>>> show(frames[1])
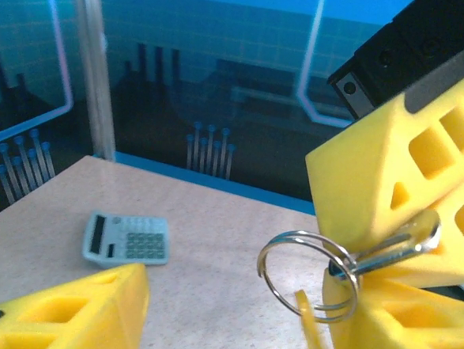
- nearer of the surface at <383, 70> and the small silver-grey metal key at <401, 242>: the small silver-grey metal key at <401, 242>
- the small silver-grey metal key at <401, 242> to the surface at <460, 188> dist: 2 cm
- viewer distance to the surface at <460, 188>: 7 cm
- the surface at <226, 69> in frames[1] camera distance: 67 cm
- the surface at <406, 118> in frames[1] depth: 7 cm
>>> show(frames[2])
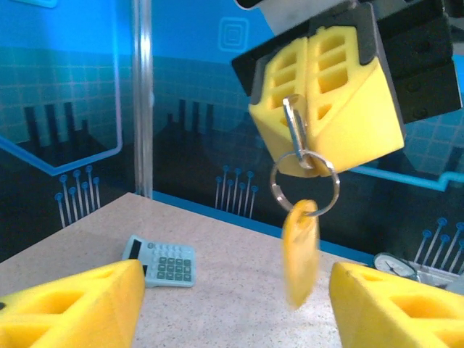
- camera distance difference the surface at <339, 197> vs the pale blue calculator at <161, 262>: 13 cm
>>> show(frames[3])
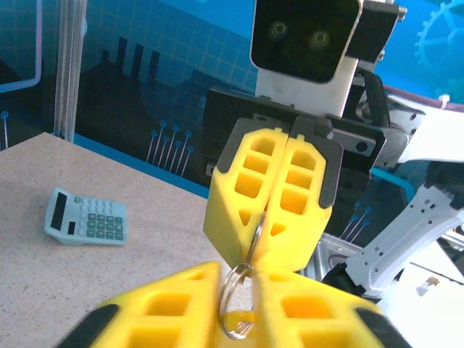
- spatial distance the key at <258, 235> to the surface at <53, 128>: 87 cm
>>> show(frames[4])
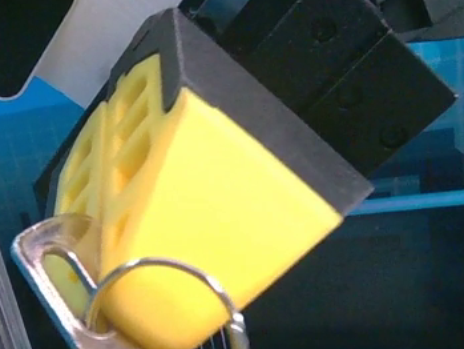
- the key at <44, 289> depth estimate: 7 cm
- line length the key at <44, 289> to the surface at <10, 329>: 85 cm
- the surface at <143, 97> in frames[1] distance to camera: 77 cm
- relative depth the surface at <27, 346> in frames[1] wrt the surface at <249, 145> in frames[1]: -69 cm
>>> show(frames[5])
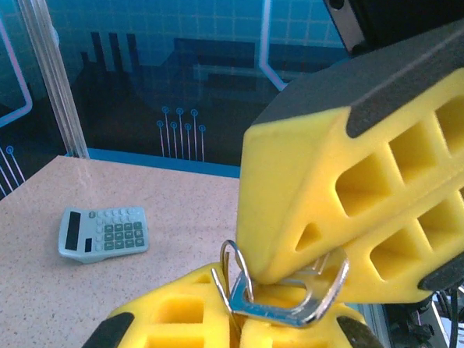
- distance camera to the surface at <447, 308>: 45 cm
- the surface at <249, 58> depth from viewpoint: 63 cm
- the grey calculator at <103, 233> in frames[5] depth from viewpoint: 54 cm
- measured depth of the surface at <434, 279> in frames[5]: 7 cm
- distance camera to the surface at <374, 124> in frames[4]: 13 cm
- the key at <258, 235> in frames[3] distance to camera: 10 cm
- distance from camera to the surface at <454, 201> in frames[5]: 6 cm
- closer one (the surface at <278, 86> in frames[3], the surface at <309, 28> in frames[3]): the surface at <309, 28> in frames[3]
